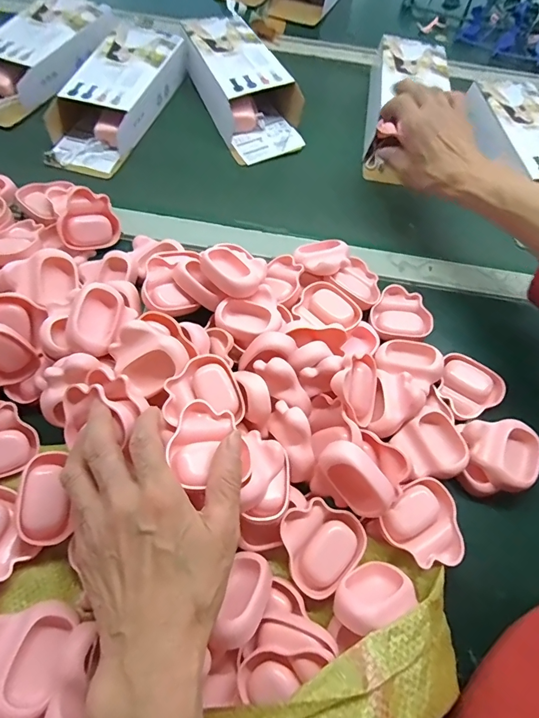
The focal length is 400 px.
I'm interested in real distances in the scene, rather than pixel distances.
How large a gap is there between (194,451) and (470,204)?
356 millimetres

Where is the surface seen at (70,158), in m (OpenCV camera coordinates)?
(-0.252, -0.253, 0.506)

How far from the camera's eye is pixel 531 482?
0.33 m

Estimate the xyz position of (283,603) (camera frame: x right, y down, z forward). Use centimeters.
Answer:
(1.0, 17.4, 28.5)

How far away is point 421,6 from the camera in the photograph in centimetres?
75.4

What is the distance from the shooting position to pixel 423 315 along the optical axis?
416mm

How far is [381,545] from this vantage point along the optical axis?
31.2cm

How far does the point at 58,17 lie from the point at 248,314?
55.0cm

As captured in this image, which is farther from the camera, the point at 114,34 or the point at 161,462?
the point at 114,34

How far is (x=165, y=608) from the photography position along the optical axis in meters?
0.21

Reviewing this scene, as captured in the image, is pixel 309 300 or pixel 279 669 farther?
pixel 309 300

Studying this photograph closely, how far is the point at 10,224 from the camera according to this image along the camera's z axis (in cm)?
43.6

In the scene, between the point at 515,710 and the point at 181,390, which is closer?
the point at 515,710

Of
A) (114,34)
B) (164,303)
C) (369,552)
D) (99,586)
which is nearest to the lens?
(99,586)

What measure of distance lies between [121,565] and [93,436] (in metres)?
0.08

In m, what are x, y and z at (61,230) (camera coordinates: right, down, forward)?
(-0.214, -0.132, 0.410)

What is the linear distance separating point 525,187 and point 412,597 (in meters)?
0.37

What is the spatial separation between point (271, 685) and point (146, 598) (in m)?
0.10

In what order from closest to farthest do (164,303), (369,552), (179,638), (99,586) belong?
(179,638) → (99,586) → (369,552) → (164,303)

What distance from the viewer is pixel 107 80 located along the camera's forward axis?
0.51 metres

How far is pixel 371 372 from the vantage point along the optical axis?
0.36m

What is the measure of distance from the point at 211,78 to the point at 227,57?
3.8 centimetres

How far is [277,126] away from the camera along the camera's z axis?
0.56 metres
